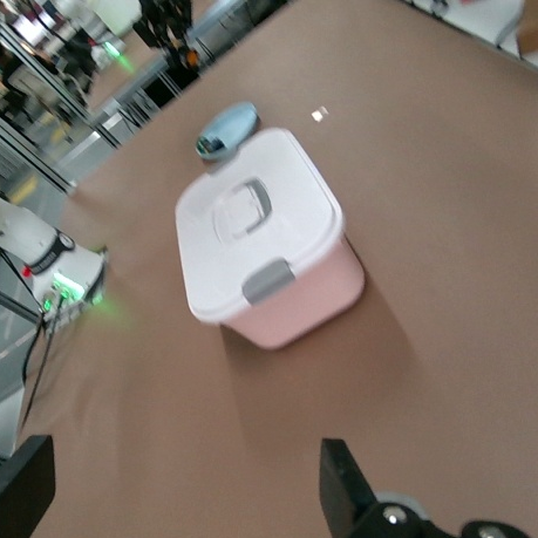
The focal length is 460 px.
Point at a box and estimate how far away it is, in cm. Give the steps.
Pixel: (259, 239)
Endpoints: (186, 291), (336, 200)
Apparent span = √((336 − 186)² + (291 − 200)²) = 175 px
Real span ≈ 22.9 cm
Distance from the camera = focal length × real span / apparent span = 460 × 22.9 / 175 = 60.2 cm
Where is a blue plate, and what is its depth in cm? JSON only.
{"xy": [225, 129], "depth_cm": 117.3}
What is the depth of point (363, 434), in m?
0.528
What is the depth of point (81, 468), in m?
0.797
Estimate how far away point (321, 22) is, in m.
1.205
